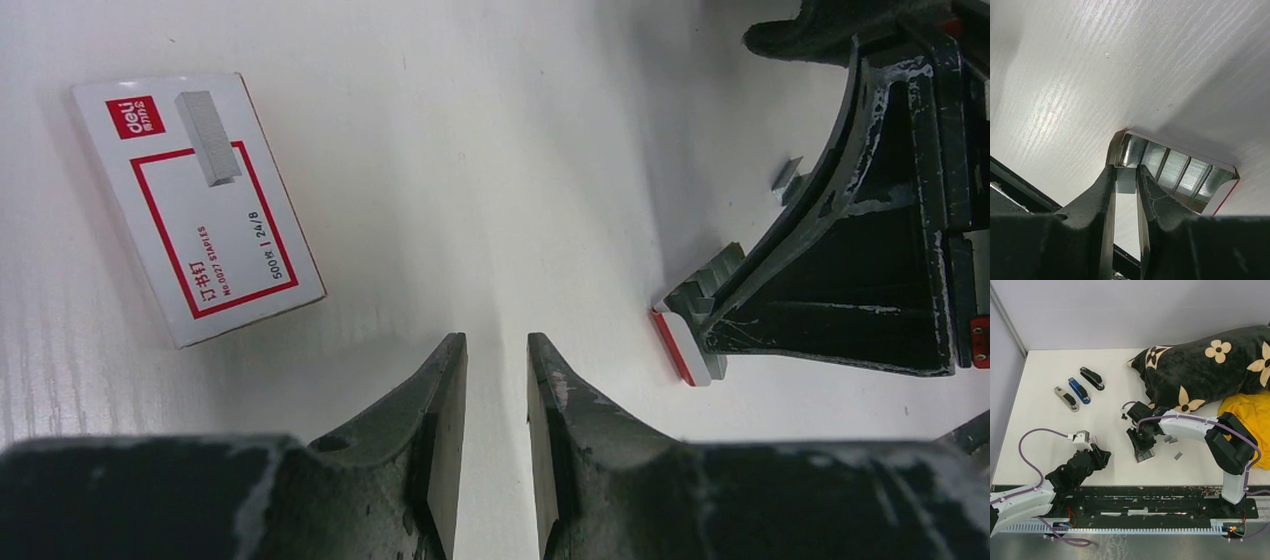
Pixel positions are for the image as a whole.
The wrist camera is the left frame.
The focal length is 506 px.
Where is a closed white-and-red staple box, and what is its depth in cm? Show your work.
Pixel: (192, 204)
Edges: (153, 76), (250, 322)
Size in the image = √((250 − 153)² + (322 − 76)²) = 264 px
Physical size ≈ 6.8 cm
Distance from the camera = focal length × physical size / size in the image = 506 × 6.8 / 264 = 13.0 cm
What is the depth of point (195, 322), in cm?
12.6
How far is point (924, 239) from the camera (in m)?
0.141
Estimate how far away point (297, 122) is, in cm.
15.7
